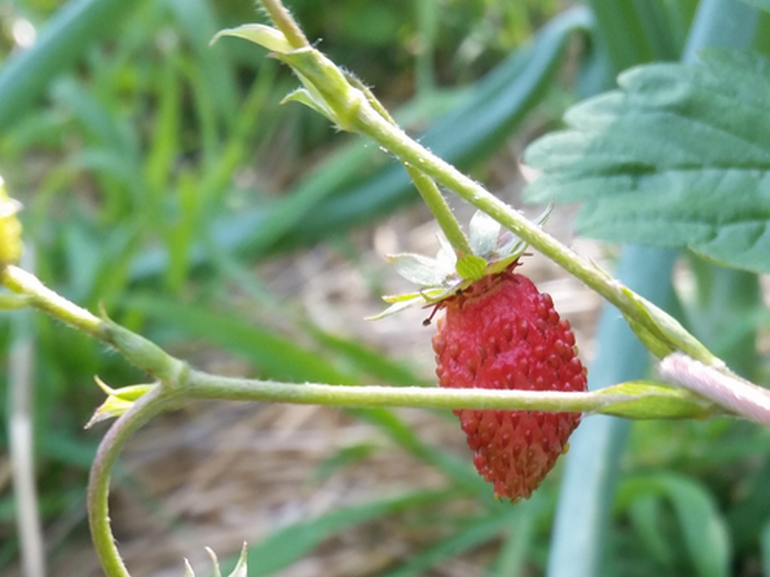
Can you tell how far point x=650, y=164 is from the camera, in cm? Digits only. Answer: 13.9
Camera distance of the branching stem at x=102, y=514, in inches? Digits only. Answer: 4.4
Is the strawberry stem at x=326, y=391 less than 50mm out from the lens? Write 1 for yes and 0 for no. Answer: 0
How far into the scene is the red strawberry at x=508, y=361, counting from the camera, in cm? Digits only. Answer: 12.4
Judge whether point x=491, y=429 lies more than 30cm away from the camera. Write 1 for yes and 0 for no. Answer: 0
